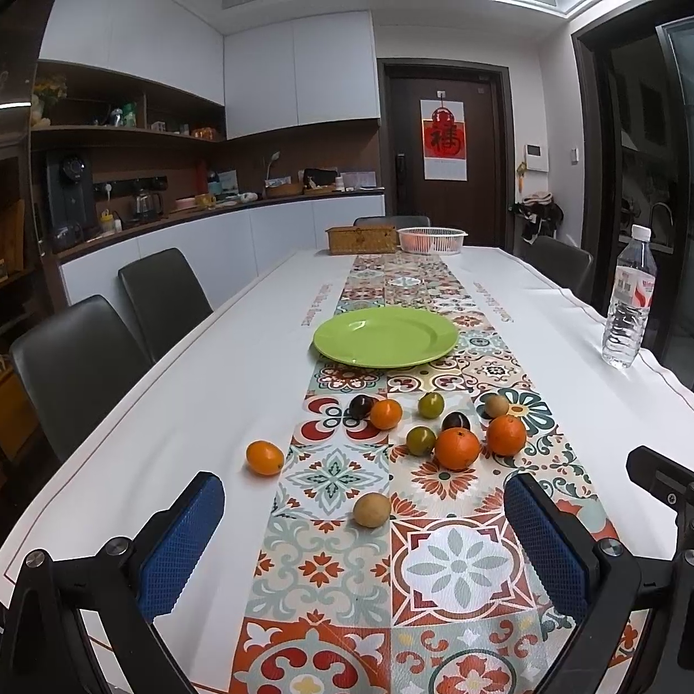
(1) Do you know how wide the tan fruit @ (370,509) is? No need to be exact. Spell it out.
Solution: One inch.
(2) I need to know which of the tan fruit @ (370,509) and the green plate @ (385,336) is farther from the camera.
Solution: The green plate.
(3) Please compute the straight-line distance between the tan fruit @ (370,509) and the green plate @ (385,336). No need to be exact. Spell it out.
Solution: Thirteen inches.
